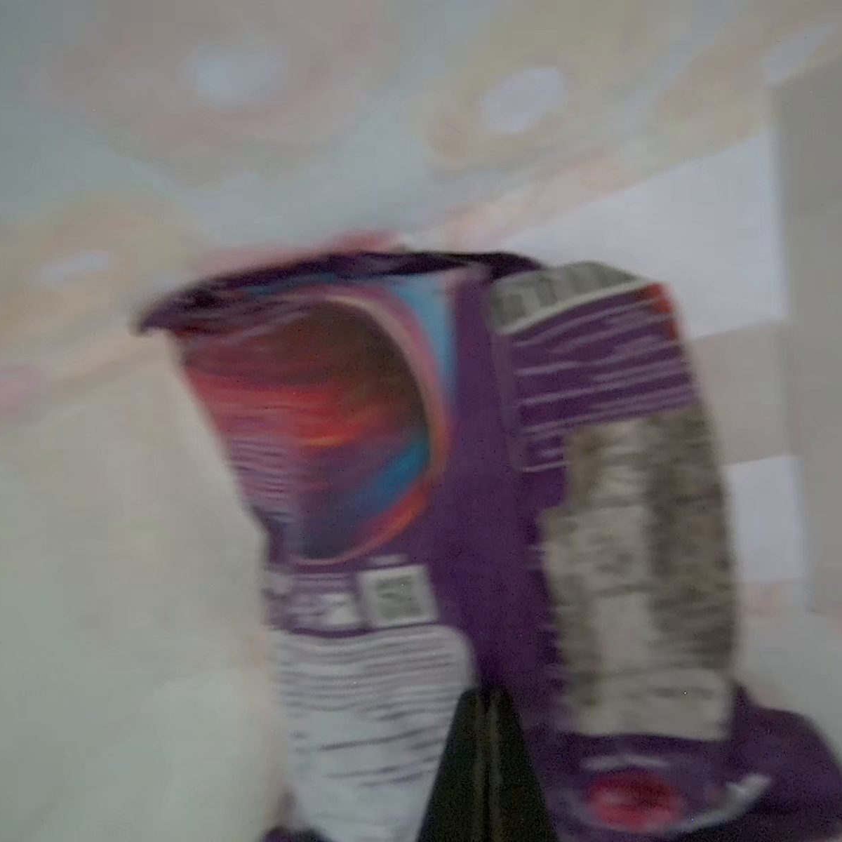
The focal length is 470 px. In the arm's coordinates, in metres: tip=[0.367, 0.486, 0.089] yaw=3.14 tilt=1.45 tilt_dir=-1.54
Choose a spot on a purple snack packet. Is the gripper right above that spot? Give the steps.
Purple snack packet: pixel (478, 467)
Where the gripper would land: (473, 712)
Error right in the image ~ 0.011 m
Error up in the image ~ 0.024 m
Image right, in the arm's axes = (cos(yaw), sin(yaw)) = (cos(3.14), sin(3.14)) = (-1.000, 0.002)
Image up, in the arm's axes = (-sin(yaw), cos(yaw)) = (-0.002, -1.000)
Move = error right * image right + error up * image up = 0.011 * (-1.000, 0.002) + 0.024 * (-0.002, -1.000) = (-0.011, -0.024) m
Goal = tip + move = (0.367, 0.486) + (-0.011, -0.024) = (0.356, 0.462) m
Length of the move = sqrt((-0.011)**2 + (-0.024)**2) = 0.026 m
Lined up (within 0.02 m)? 0.026 >= 0.02, so no
